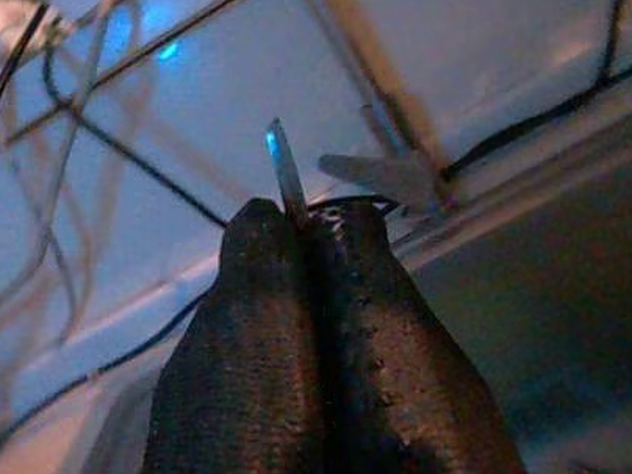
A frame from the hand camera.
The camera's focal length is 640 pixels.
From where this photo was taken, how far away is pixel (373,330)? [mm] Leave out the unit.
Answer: 69
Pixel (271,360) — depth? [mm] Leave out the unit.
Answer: 65
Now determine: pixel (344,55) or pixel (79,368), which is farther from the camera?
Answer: pixel (79,368)
